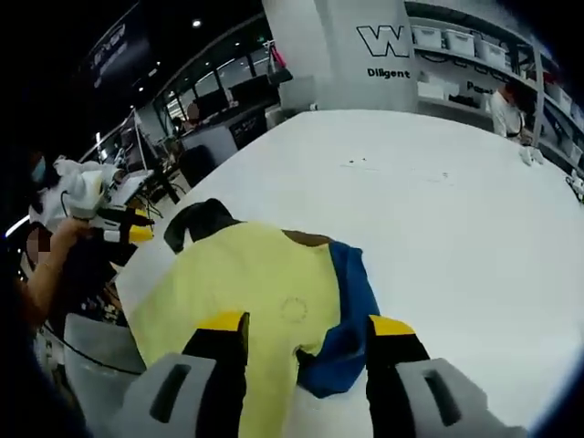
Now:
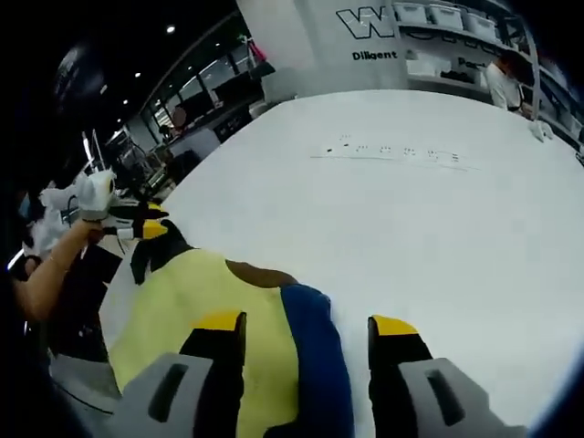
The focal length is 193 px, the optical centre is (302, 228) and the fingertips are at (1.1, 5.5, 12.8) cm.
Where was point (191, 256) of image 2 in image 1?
[241, 228]
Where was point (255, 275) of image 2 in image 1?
[307, 238]
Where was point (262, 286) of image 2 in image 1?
[312, 245]
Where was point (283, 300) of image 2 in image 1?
[331, 252]
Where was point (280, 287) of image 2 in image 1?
[328, 243]
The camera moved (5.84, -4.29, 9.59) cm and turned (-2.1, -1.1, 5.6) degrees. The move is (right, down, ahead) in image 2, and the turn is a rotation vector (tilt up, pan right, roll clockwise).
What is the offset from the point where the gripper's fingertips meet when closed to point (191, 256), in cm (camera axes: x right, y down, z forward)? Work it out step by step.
In image 1: (241, 228)
Lens distortion: too large to triangulate
Depth by eye ≈ 25.2 cm
Right of the camera ≈ -16.8 cm
Down from the camera ≈ 4.3 cm
Offset = (right, down, depth) − fingertips = (-16.8, 4.3, 25.2) − (1.1, 5.5, 12.8) = (-17.9, -1.2, 12.4) cm
Between the fingers? no
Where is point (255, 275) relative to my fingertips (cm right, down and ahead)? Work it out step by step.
In image 1: (307, 238)
Lens distortion: small
With the camera's turn undone = (307, 238) rotated by (2.1, 1.1, -5.6) degrees = (311, 230)
Shift in x = 311 − 255 = 56 px
Pixels from centre = 311 − 302 = 9 px
Depth = (focal length × move right − pixels from centre × move ahead) ÷ shift = (193 × 5.84 − 9 × 9.59) ÷ 56 = (1127.12 − 86.31) ÷ 56 = 1040.81 ÷ 56 = 18.6 cm
Right of the camera ≈ -4.7 cm
Down from the camera ≈ 4.7 cm
Offset = (right, down, depth) − fingertips = (-4.7, 4.7, 18.6) − (1.1, 5.5, 12.8) = (-5.8, -0.8, 5.8) cm
Between the fingers? no
